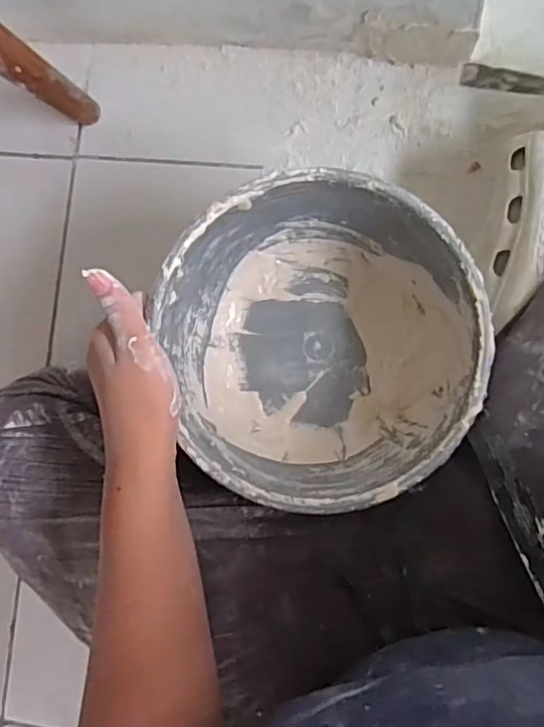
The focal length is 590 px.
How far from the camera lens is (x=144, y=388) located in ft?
1.245

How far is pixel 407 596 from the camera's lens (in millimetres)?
409

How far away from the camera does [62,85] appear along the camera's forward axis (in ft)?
1.870

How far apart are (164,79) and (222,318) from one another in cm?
29.8

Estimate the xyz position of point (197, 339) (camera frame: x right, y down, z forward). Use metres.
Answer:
(-0.061, -0.020, 0.492)

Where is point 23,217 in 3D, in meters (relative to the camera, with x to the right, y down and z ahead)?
(-0.274, -0.162, 0.663)

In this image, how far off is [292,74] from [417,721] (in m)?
0.567

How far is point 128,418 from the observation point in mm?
382

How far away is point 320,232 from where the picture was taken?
49.8 cm

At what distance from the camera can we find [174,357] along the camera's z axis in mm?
451

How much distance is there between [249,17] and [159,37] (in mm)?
106

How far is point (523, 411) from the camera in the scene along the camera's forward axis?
0.414 meters

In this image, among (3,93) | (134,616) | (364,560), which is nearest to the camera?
(134,616)

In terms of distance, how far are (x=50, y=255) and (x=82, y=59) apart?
8.51 inches

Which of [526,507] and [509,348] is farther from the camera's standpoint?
[509,348]

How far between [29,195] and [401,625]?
0.568 meters

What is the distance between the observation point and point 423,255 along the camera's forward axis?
453mm

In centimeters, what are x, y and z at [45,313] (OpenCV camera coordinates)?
(-24.4, -5.5, 65.4)

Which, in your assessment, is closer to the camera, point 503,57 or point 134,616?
point 134,616

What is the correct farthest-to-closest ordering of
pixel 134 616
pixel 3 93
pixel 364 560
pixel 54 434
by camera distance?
pixel 3 93 → pixel 54 434 → pixel 364 560 → pixel 134 616

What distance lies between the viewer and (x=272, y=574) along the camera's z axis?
1.431 feet

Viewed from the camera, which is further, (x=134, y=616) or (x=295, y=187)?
(x=295, y=187)

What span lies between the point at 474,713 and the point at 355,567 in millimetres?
183
